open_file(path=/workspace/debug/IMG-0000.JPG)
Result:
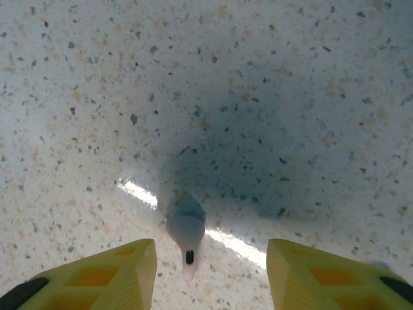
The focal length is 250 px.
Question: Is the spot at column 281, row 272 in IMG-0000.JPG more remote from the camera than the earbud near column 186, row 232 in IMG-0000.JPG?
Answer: no

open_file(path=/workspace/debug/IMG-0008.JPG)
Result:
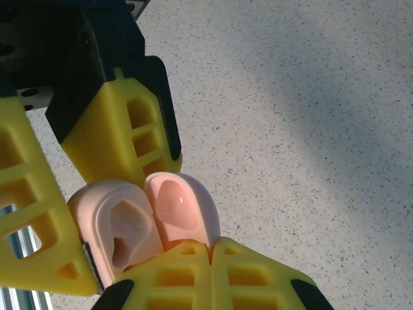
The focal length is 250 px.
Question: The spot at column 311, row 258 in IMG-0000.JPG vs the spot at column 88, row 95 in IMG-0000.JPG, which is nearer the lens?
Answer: The spot at column 311, row 258 in IMG-0000.JPG is closest.

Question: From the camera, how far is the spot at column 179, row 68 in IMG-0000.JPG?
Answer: Roughly 9.9 centimetres.

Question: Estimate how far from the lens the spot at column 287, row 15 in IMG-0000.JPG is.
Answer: I'd say 9.0 centimetres.

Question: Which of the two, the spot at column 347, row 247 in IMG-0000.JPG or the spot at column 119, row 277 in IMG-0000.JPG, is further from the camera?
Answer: That's the spot at column 347, row 247 in IMG-0000.JPG.

